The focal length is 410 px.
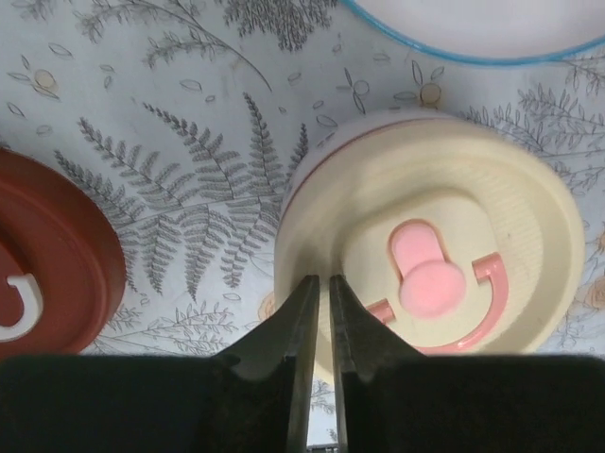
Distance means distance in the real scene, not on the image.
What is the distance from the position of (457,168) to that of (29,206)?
0.564 ft

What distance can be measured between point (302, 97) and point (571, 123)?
129mm

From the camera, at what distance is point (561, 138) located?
7.41 inches

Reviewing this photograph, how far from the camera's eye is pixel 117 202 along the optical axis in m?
0.197

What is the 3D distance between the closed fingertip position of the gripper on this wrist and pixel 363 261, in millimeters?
18

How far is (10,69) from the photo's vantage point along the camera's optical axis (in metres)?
0.171

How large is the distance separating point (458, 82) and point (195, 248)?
148 millimetres

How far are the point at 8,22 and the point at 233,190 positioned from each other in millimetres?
107

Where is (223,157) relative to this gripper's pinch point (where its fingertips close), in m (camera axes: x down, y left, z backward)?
(-0.052, 0.044, -0.040)

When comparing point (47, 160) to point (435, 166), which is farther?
point (47, 160)

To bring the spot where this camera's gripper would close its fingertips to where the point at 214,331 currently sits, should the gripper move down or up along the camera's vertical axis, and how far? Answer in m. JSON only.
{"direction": "down", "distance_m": 0.039}

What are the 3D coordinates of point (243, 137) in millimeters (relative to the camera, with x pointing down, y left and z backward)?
(-40, 26, -185)

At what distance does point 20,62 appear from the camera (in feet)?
0.559

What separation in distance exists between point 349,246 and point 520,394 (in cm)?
10.6

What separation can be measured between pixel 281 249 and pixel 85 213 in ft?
0.346

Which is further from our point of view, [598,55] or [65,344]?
[65,344]

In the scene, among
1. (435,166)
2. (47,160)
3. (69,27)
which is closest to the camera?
(435,166)

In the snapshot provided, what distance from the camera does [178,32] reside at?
0.546 ft

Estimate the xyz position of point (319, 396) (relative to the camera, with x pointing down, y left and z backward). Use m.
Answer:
(0.109, -0.012, -0.257)

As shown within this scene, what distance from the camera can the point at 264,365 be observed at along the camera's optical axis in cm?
7.0

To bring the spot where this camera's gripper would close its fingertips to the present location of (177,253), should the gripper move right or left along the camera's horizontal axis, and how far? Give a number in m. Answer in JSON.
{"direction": "left", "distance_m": 0.071}

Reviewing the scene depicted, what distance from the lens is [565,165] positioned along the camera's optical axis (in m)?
0.194

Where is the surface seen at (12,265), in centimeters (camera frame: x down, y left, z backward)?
(1.7, 12.9, -18.9)

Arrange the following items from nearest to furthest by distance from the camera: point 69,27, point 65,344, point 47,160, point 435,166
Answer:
point 435,166 < point 69,27 < point 47,160 < point 65,344

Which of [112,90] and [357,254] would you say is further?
[112,90]

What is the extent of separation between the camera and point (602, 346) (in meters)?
0.248

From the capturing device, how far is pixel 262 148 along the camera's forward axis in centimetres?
18.8
